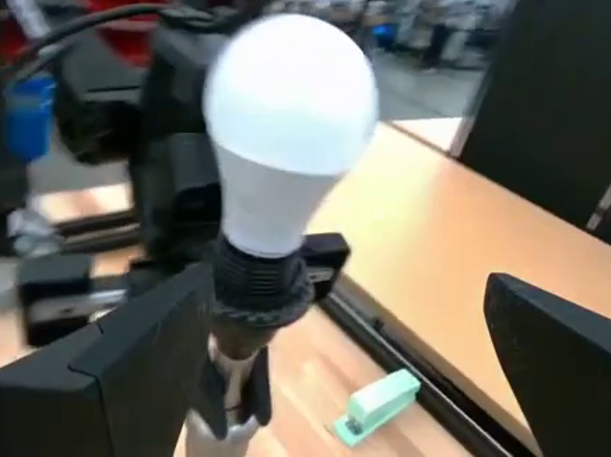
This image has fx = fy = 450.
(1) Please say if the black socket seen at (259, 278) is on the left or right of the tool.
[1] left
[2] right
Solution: 1
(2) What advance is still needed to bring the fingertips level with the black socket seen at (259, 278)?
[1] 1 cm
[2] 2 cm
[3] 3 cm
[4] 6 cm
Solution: 4
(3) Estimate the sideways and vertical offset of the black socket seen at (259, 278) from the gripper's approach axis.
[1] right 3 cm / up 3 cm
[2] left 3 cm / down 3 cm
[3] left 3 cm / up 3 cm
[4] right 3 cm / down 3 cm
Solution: 2
